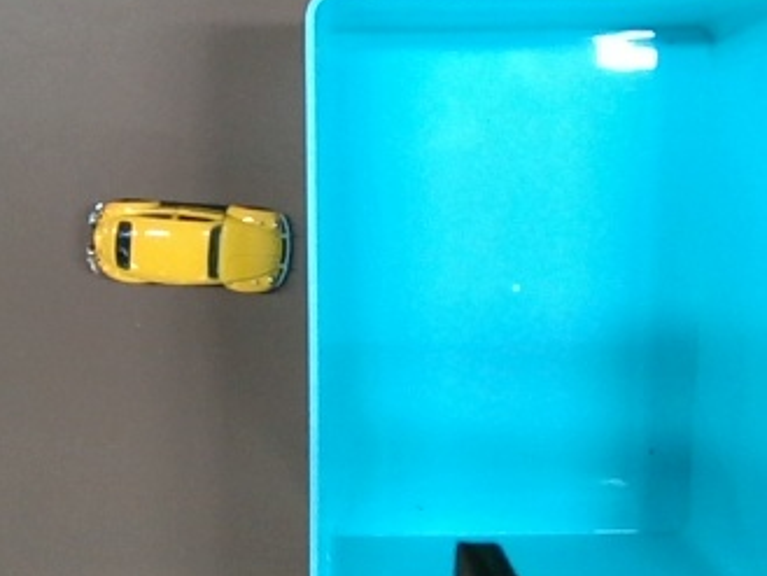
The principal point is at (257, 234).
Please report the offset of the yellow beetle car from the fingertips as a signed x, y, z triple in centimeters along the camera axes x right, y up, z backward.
(-5.0, 5.6, -32.6)

